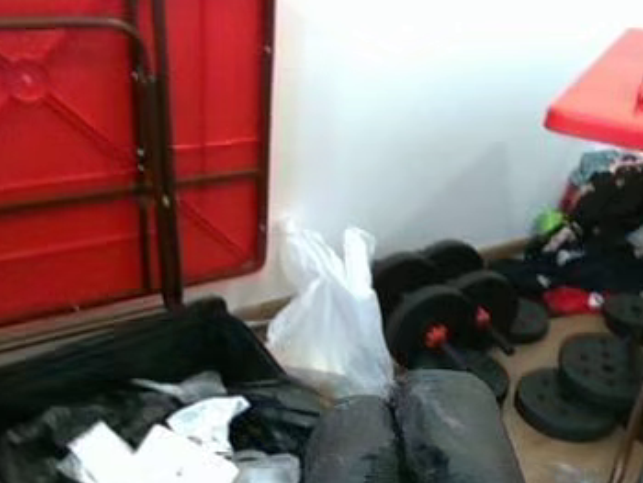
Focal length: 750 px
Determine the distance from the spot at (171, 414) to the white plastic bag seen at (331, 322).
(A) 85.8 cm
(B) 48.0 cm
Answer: B
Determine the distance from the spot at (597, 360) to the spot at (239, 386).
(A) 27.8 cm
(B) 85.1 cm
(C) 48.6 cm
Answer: B
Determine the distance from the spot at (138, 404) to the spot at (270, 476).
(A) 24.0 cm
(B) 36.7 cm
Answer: A
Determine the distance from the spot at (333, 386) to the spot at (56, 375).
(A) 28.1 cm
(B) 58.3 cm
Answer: B
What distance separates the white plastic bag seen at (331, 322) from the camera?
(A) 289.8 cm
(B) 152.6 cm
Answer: B
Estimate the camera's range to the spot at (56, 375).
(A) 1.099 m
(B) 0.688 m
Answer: A
